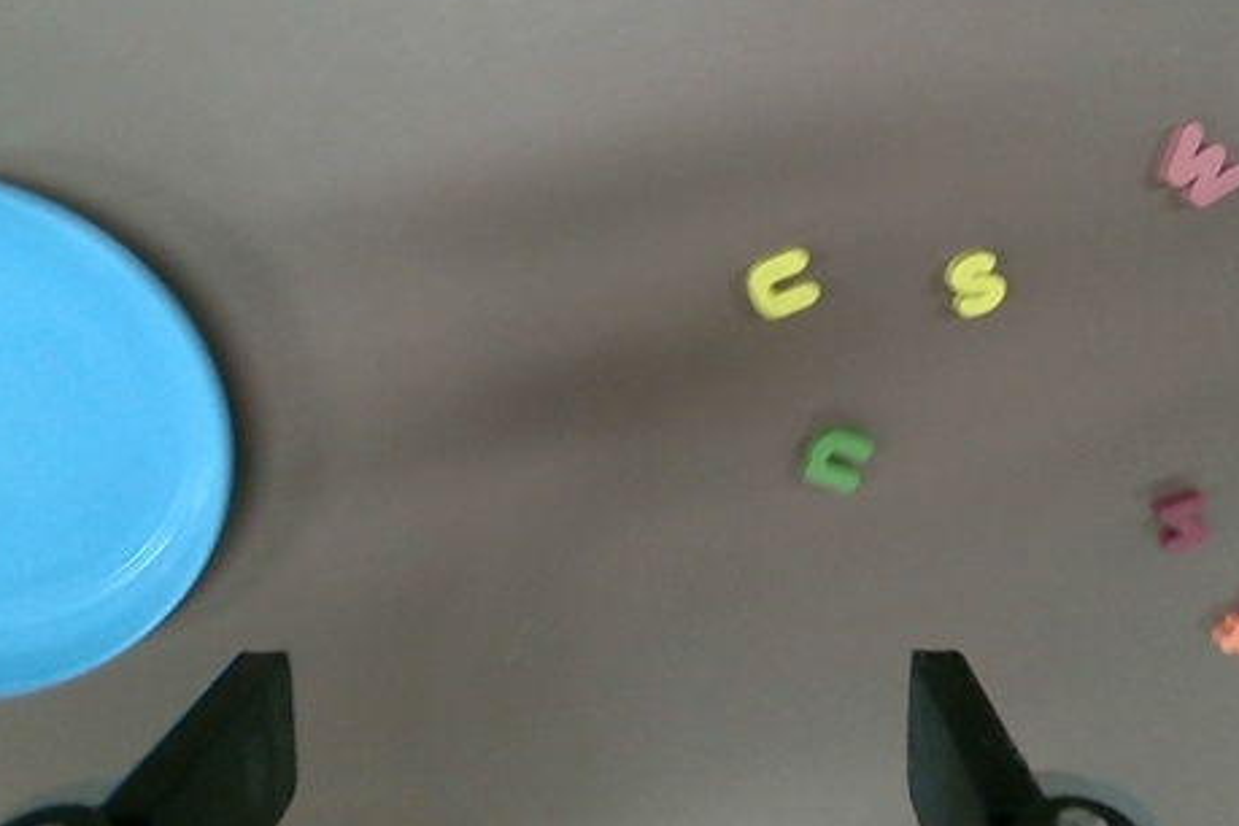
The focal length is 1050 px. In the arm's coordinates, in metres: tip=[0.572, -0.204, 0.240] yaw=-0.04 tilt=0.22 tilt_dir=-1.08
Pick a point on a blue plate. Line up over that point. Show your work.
Blue plate: at (17, 454)
Where the gripper would land: (570, 270)
Error right in the image ≈ -0.207 m
Error up in the image ≈ -0.057 m
Image right, in the arm's axes = (cos(yaw), sin(yaw)) = (cos(-0.04), sin(-0.04)) = (0.999, -0.040)
Image up, in the arm's axes = (-sin(yaw), cos(yaw)) = (0.040, 0.999)
Move = error right × image right + error up × image up = -0.207 × (0.999, -0.040) + (-0.057) × (0.040, 0.999) = (-0.209, -0.049) m
New position = tip + move = (0.572, -0.204) + (-0.209, -0.049) = (0.363, -0.253) m
Length of the move = √((-0.209)² + (-0.049)²) = 0.215 m
Lined up before moving (within 0.02 m)? 0.215 ≥ 0.02, so no
